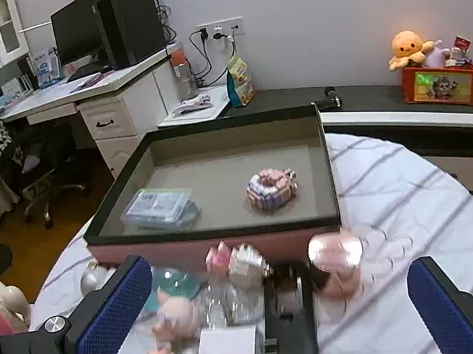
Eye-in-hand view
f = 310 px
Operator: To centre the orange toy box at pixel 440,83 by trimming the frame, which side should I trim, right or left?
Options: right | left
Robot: left
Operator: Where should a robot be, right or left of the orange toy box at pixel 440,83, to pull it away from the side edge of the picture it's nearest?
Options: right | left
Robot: left
